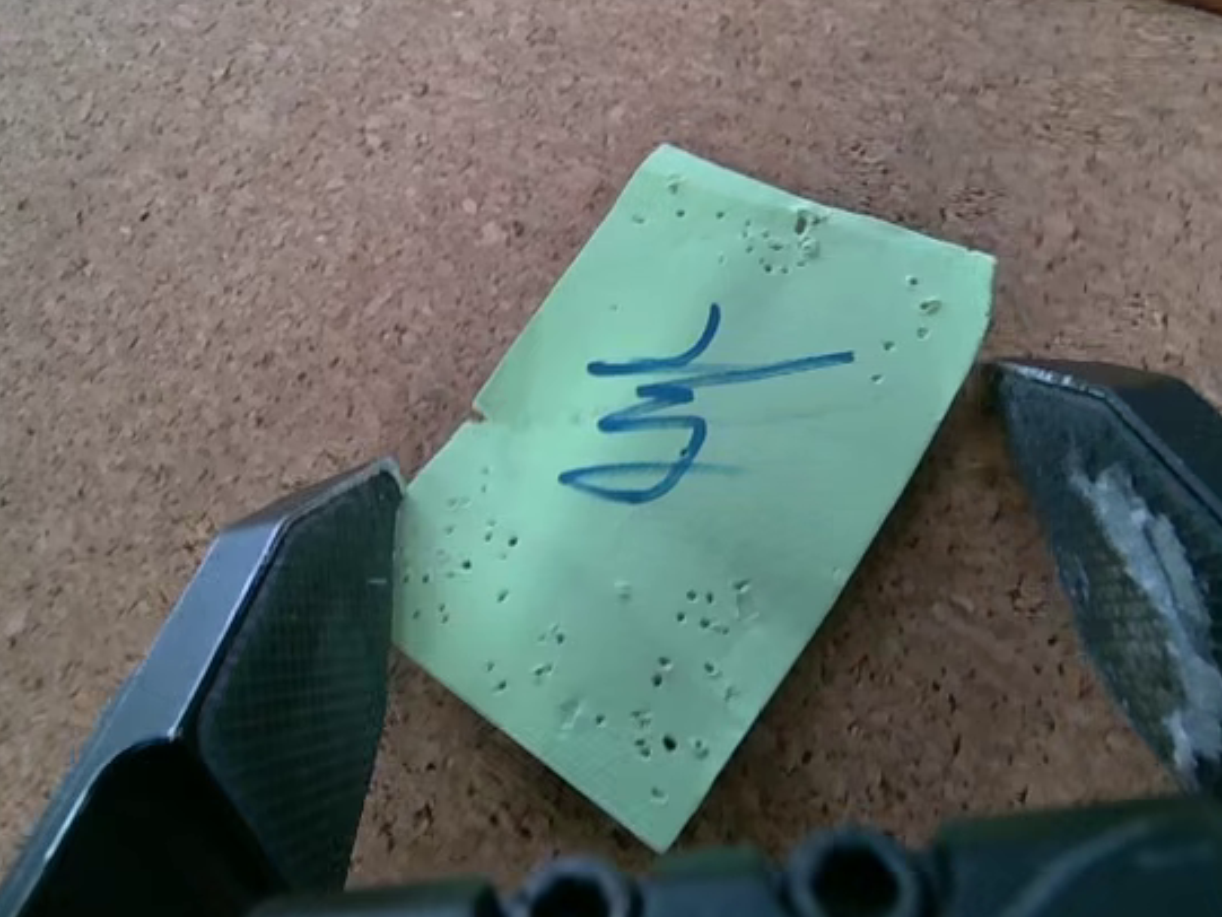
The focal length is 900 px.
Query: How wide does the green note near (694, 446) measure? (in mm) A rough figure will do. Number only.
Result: 53
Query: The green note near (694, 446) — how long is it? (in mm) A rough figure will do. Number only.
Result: 77
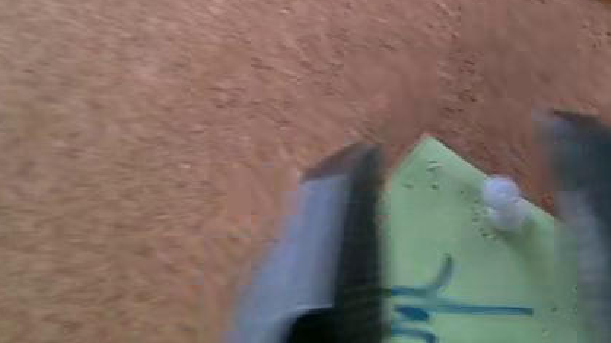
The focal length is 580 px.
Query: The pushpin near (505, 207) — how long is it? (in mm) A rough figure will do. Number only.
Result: 12
